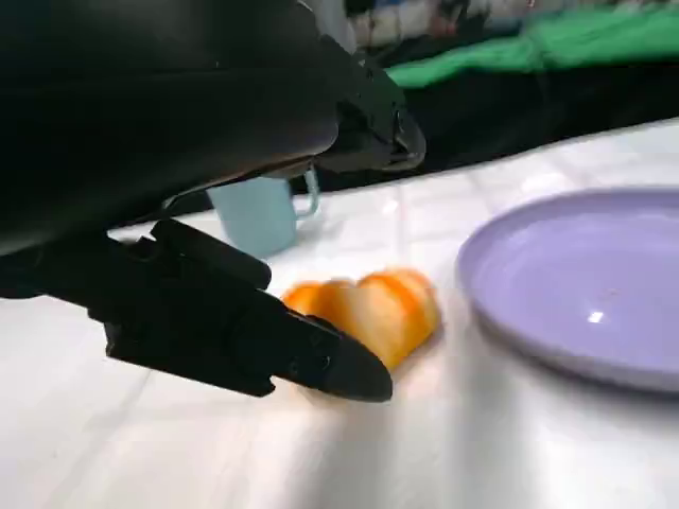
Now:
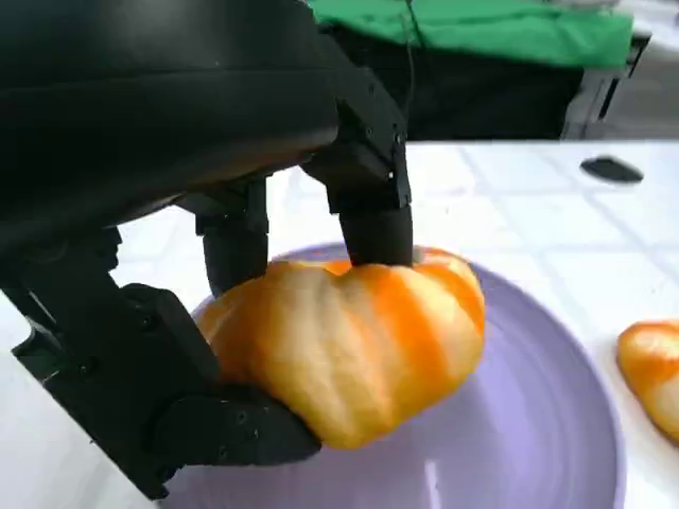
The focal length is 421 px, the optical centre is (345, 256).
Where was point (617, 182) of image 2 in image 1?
out of view
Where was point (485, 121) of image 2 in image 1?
[627, 122]
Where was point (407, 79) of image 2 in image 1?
[540, 100]
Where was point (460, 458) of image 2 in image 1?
out of view
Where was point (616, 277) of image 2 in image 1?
out of view
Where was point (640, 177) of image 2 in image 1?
out of view
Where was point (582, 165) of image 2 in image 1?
out of view
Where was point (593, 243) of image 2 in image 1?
out of view
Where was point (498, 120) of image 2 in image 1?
[640, 118]
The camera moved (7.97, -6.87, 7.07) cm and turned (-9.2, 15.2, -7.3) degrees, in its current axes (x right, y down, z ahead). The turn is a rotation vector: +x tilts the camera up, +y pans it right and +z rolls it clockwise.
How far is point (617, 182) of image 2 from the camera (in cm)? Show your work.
In image 1: out of view, so can't triangulate
Depth by eye ≈ 41.0 cm
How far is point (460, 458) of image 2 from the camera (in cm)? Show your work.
In image 1: out of view, so can't triangulate
Depth by eye ≈ 17.8 cm
